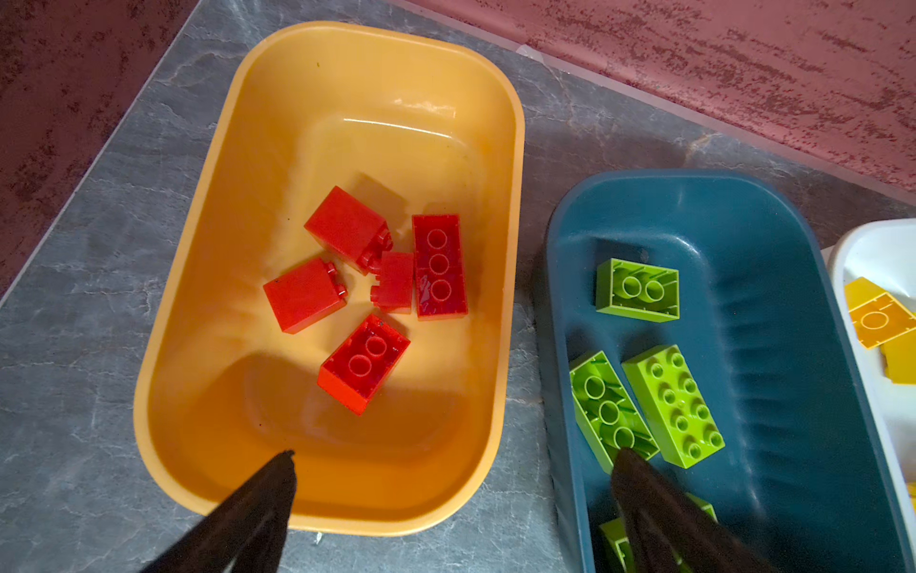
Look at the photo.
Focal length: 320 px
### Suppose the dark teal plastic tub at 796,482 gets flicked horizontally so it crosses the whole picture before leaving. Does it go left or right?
left

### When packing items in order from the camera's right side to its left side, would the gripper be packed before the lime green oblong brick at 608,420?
no

